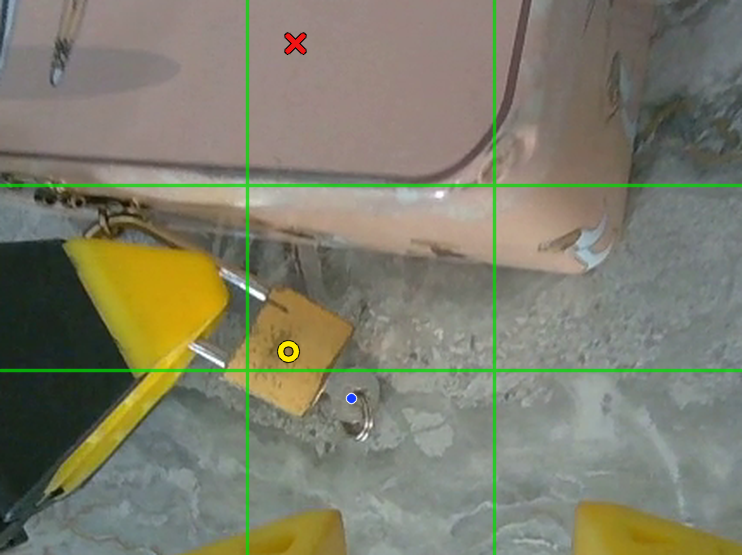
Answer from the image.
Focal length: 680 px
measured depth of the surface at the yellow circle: 18.2 centimeters.
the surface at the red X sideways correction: Left 2.8 centimeters.
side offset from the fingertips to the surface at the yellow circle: Left 4.5 centimeters.
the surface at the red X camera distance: 11.6 centimeters.
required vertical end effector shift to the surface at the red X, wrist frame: Up 6.0 centimeters.
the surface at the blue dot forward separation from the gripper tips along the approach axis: 9.8 centimeters.
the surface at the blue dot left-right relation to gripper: Left.
